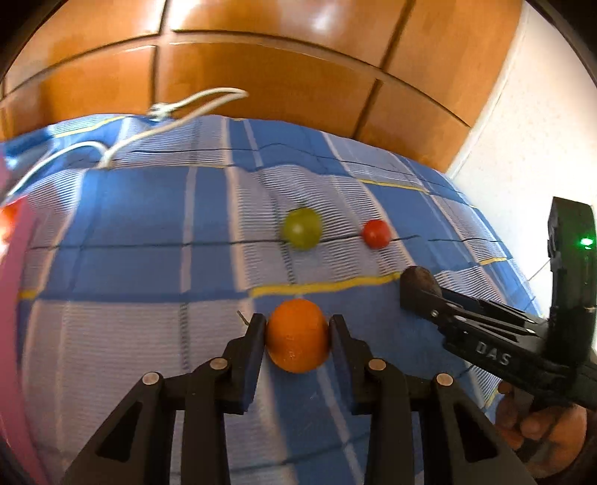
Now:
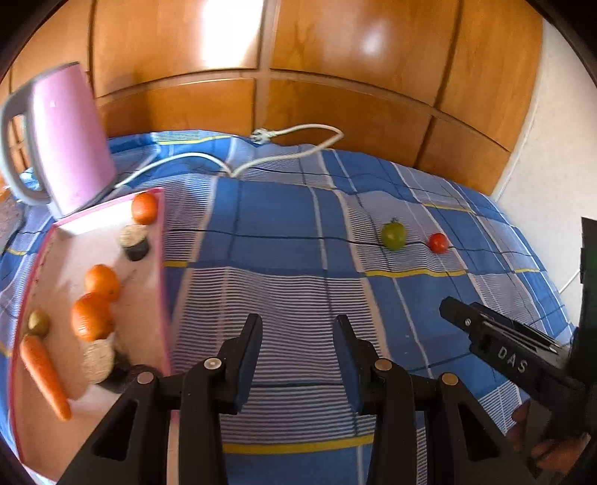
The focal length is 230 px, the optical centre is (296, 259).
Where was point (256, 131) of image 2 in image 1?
[154, 106]
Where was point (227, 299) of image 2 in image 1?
[63, 344]
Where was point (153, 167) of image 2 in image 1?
[42, 166]
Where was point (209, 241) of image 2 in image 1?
[59, 261]
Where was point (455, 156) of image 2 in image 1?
[403, 127]
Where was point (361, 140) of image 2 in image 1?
[284, 107]
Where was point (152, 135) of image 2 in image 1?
[50, 128]
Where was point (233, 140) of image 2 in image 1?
[126, 120]
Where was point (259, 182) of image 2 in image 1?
[129, 169]
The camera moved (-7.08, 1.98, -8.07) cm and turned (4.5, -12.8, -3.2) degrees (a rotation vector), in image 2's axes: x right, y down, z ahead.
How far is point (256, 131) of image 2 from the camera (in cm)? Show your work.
Match in image 1: (154, 106)
Lens distortion: too large to triangulate
Estimated depth ≈ 39.1 cm
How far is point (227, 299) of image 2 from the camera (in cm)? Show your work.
Match in image 1: (63, 344)
Lens distortion: too large to triangulate
Estimated depth ≈ 18.6 cm
